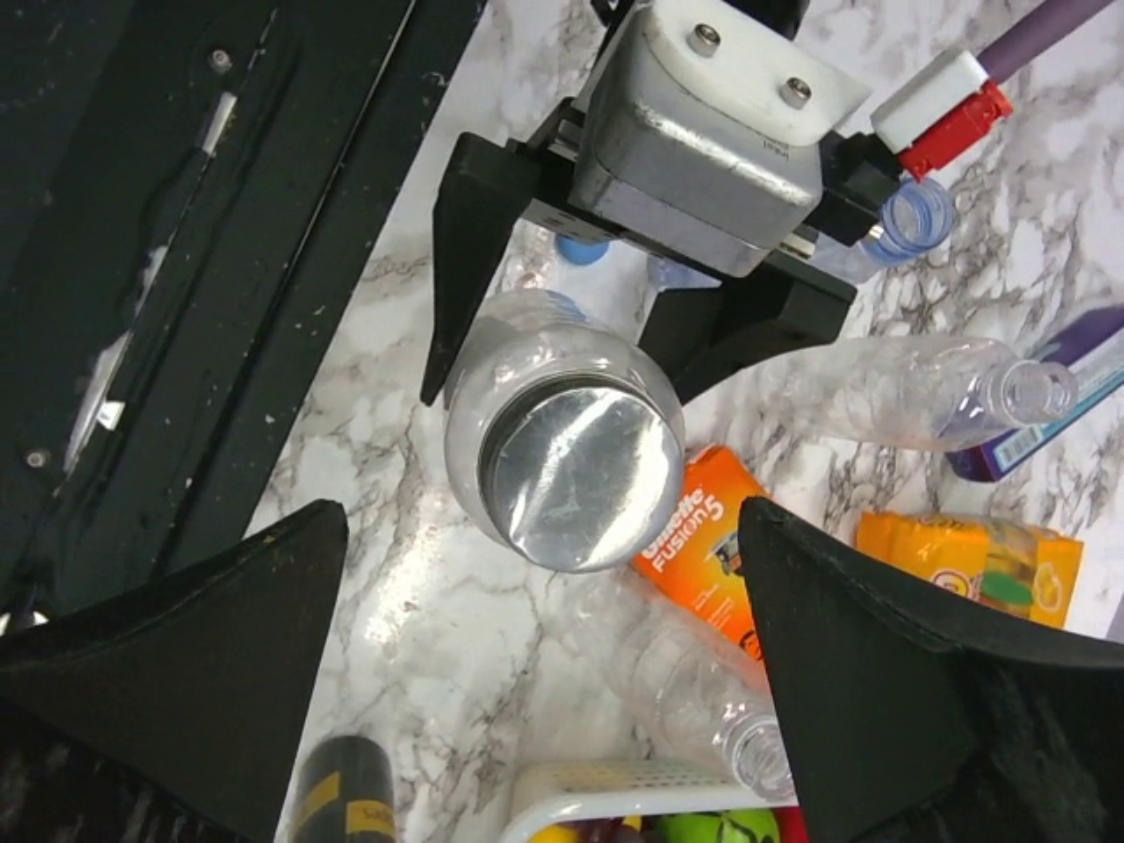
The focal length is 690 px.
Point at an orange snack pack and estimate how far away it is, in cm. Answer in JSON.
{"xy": [1008, 566], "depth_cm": 49.0}
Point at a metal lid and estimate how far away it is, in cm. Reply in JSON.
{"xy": [580, 457], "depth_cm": 17.5}
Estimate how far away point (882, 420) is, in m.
0.372
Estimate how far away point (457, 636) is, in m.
0.449
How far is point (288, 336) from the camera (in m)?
0.410
